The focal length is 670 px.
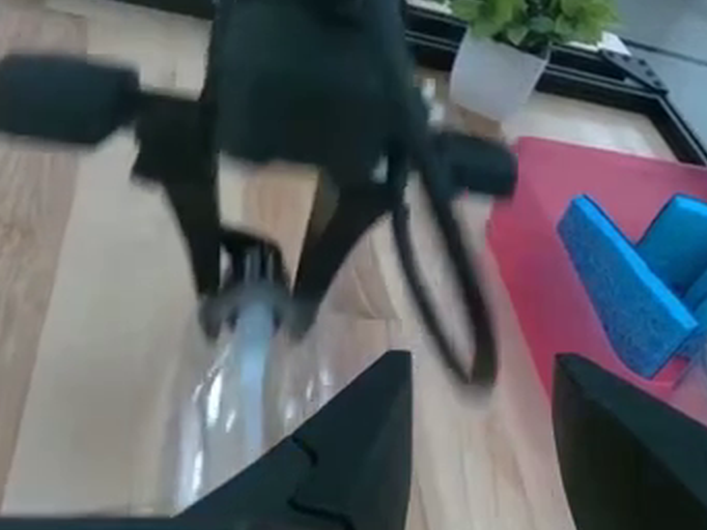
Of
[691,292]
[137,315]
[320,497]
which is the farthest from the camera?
[691,292]

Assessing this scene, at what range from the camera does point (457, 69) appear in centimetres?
53.6

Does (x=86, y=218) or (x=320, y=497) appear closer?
(x=320, y=497)

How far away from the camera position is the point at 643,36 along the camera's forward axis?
10.789 feet

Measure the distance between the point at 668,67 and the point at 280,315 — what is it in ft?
11.141

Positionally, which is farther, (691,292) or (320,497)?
(691,292)

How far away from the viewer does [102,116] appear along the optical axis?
253 mm

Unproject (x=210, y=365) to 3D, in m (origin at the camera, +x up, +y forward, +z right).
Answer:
(-0.044, 0.304, -0.062)

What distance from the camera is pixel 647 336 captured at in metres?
0.357

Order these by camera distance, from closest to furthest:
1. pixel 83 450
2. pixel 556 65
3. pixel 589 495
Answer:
pixel 589 495, pixel 83 450, pixel 556 65

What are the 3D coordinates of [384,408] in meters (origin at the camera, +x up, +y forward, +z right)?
(-0.017, 0.082, 0.004)

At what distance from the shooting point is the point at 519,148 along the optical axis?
0.413m

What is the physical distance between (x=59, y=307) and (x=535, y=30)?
13.71 inches

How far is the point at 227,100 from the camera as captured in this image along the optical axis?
190 millimetres

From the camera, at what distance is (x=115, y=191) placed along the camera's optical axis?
0.387 m

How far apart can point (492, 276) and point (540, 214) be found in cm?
6.2

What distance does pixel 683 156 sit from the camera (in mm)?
602

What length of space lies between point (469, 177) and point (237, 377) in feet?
0.434

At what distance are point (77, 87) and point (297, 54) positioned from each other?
0.342 feet

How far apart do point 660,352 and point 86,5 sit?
458mm

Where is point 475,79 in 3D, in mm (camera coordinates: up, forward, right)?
(147, 528, 97)

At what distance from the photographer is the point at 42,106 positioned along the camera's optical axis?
0.247 metres

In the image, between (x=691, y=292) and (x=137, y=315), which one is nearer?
(x=137, y=315)
